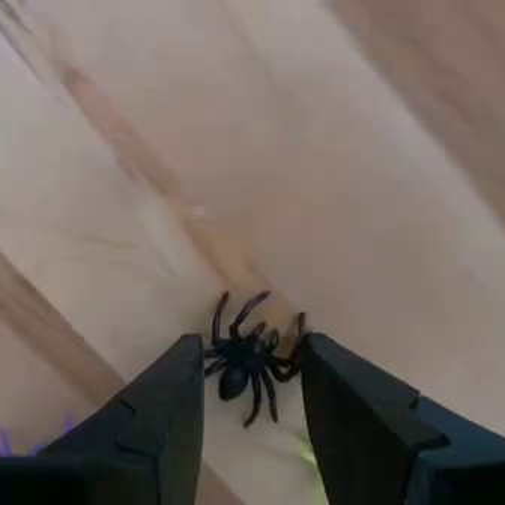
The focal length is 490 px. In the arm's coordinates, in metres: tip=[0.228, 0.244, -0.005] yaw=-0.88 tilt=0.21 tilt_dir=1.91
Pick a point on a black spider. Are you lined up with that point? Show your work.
Black spider: at (247, 365)
Going straight down, the gripper lands at: (265, 342)
Error right in the picture: about -0.005 m
Error up in the picture: about -0.006 m
Picture right, in the arm's axes = (cos(yaw), sin(yaw)) = (cos(-0.88), sin(-0.88)) = (0.637, -0.771)
Picture up, in the arm's axes = (-sin(yaw), cos(yaw)) = (0.771, 0.637)
Move = error right * picture right + error up * picture up = -0.005 * (0.637, -0.771) + (-0.006) * (0.771, 0.637) = (-0.008, 0.000) m
New position = tip + move = (0.228, 0.244) + (-0.008, 0.000) = (0.220, 0.244) m
Distance to move = sqrt((-0.008)^2 + 0.000^2) = 0.008 m
Lined up (within 0.02 m)? 0.008 < 0.02, so yes
